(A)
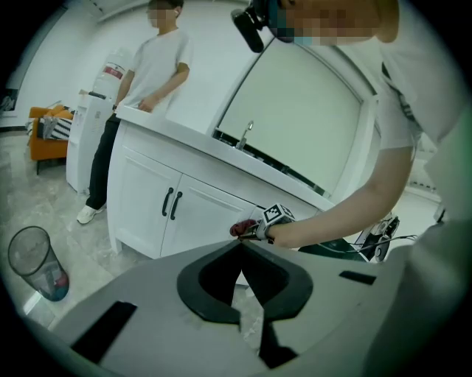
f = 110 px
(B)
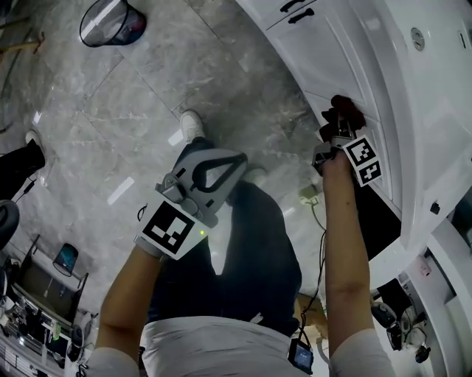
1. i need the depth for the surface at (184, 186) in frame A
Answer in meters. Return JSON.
{"value_m": 0.36}
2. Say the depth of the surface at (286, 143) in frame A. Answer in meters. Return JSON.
{"value_m": 0.94}
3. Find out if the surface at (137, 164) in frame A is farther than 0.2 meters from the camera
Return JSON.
{"value": true}
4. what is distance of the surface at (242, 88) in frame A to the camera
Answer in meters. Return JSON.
{"value_m": 0.81}
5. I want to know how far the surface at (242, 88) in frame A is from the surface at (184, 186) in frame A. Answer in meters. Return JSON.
{"value_m": 1.04}
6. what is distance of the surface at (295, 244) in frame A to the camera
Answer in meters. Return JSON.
{"value_m": 0.25}
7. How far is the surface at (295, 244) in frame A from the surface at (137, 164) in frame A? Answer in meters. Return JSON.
{"value_m": 0.57}
